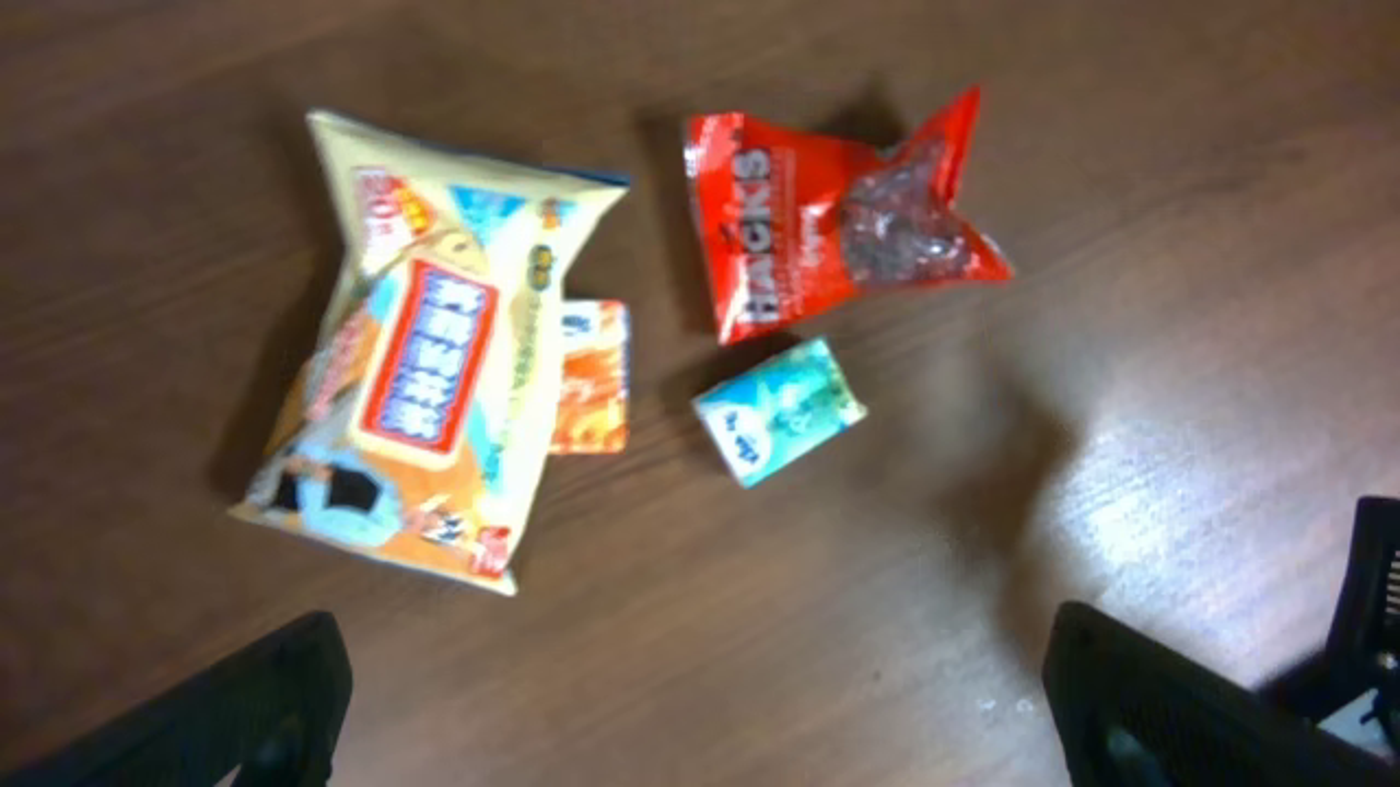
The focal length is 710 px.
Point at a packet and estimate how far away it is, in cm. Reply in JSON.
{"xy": [397, 477], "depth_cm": 32.2}
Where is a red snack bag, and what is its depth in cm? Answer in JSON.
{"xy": [827, 221], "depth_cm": 34.7}
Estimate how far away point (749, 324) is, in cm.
37.5
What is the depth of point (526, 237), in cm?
30.4
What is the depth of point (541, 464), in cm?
34.1
